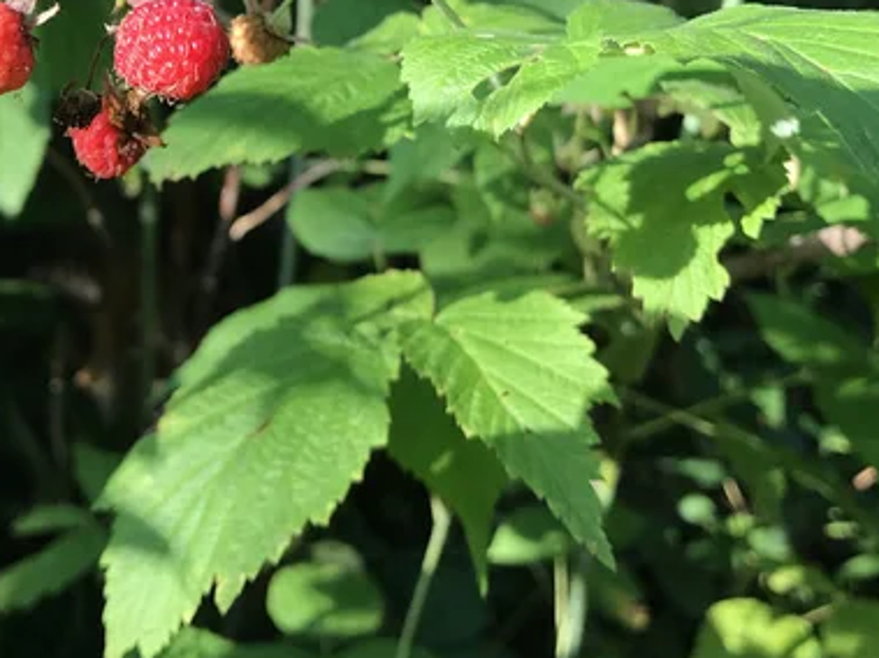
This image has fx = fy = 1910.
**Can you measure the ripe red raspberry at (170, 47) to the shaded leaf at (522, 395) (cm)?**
8.2 centimetres.

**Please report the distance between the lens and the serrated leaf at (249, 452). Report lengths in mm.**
309 millimetres.

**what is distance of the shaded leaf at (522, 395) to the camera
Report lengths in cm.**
30.9 centimetres.

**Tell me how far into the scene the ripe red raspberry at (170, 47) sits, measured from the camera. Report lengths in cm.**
27.4 centimetres.

